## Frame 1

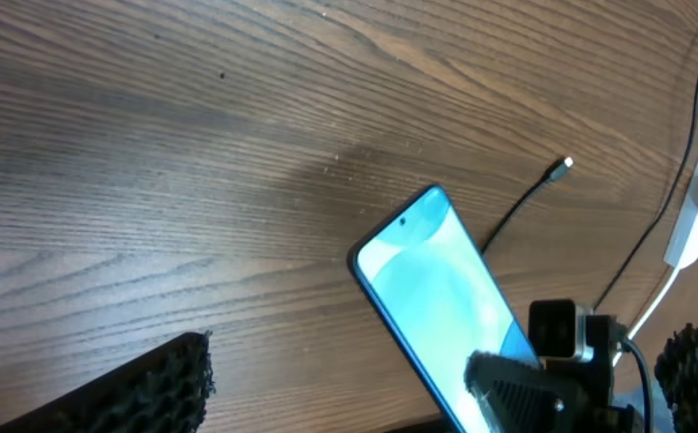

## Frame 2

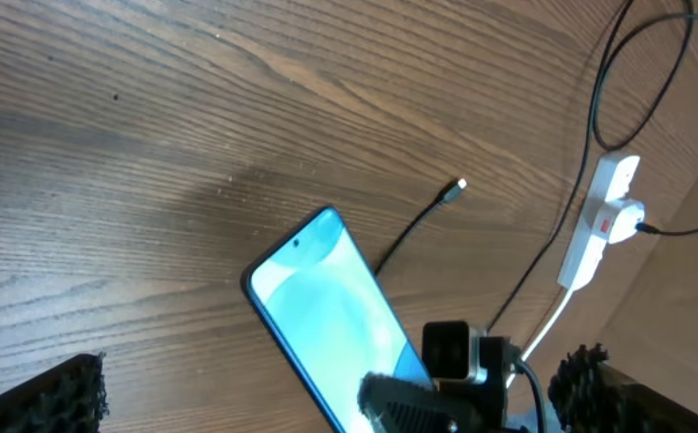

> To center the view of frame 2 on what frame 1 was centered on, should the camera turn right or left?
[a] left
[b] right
a
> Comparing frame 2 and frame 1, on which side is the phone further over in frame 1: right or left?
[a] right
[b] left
a
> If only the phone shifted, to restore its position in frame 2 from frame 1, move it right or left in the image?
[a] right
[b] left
b
